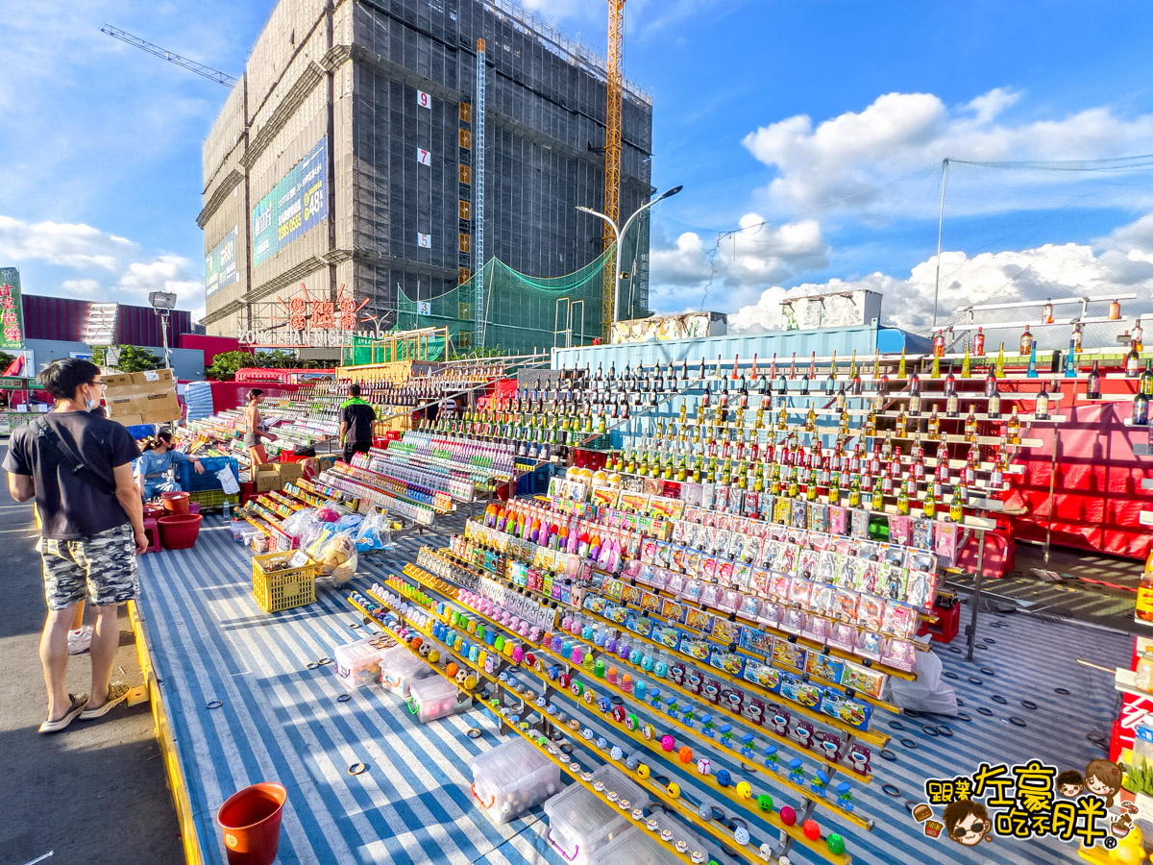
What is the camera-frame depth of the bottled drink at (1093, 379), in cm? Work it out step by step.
Opposite edges: (1094, 360), (1094, 399)
Real size parallel to the image plane ≈ 25.8 cm
Size in the image = 399 - 360 = 39 px
Focal length ≈ 530 px
Depth = focal length * real size / size in the image = 530 * 25.8 / 39 = 350.6 cm
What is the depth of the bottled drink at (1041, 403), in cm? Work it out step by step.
Opposite edges: (1042, 383), (1041, 420)
Real size parallel to the image plane ≈ 26.0 cm
Size in the image = sqrt((1042 - 1041)^2 + (420 - 383)^2) = 37 px
Depth = focal length * real size / size in the image = 530 * 26.0 / 37 = 372.4 cm
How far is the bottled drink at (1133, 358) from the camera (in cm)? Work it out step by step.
Opposite edges: (1132, 339), (1132, 376)
Real size parallel to the image plane ≈ 24.3 cm
Size in the image = 376 - 339 = 37 px
Depth = focal length * real size / size in the image = 530 * 24.3 / 37 = 348.1 cm
